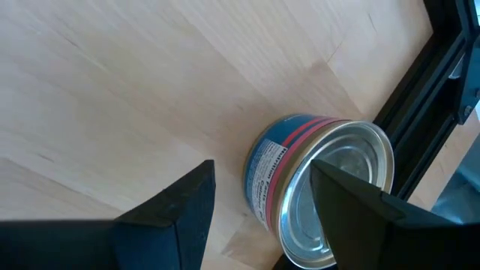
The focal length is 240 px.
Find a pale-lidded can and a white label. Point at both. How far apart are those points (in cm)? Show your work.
Pale-lidded can: at (304, 138), depth ≈ 12.8 cm
White label: at (274, 151), depth ≈ 13.6 cm
Gap in the image plane ≈ 1.6 cm
Depth gap = 13.6 - 12.8 = 0.8 cm
Distance = √(gap in the image plane² + depth gap²) = √(1.6² + 0.8²) = 1.8 cm
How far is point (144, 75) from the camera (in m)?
0.12
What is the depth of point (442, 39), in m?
0.20
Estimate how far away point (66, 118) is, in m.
0.11
